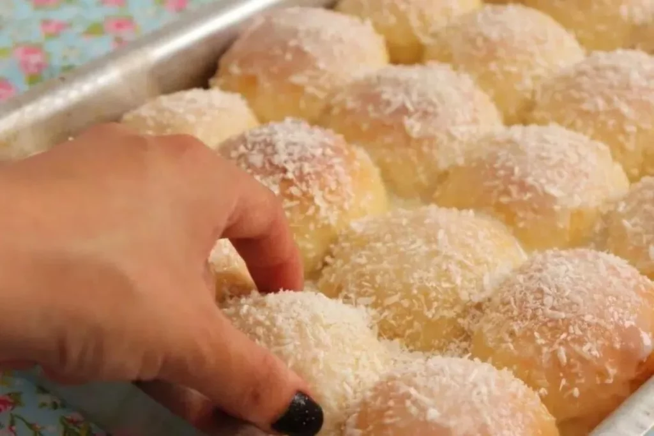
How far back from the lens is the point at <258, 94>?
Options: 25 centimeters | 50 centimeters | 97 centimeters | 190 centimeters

50 centimeters

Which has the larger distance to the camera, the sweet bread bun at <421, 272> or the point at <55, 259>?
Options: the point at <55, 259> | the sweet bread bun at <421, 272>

the sweet bread bun at <421, 272>

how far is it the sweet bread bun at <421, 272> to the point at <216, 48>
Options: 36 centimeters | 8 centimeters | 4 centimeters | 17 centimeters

17 centimeters

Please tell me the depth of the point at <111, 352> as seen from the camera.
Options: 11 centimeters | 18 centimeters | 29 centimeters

29 centimeters

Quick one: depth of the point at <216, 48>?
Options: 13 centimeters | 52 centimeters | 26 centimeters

52 centimeters

